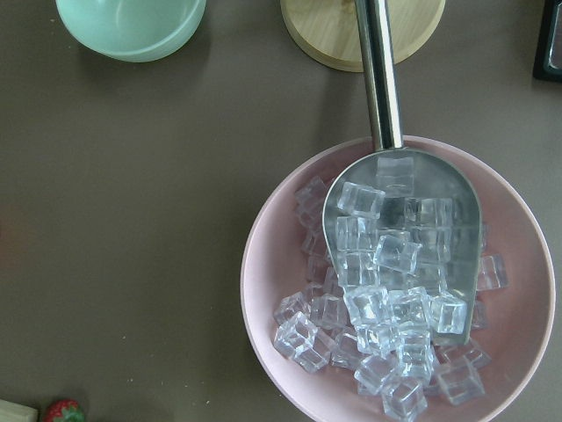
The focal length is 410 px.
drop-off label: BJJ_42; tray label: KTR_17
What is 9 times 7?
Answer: Nine times seven is 63.
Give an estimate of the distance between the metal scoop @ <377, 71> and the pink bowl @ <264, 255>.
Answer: The distance is about 14.6 centimeters.
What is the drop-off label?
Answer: BJJ_42
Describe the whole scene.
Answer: A pink bowl full of clear, ice-like cubes sits on a dark brownish surface, with a metal scoop resting in it and holding some of the cubes. A mint-green bowl and a round wooden object are at the top edge. A small red object and a pale object are partly visible at the bottom left.
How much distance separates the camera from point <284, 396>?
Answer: The camera is 35.9 centimeters from point <284, 396>.
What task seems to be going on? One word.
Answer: Scooping
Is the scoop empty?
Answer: No, it has clear cubes in it.
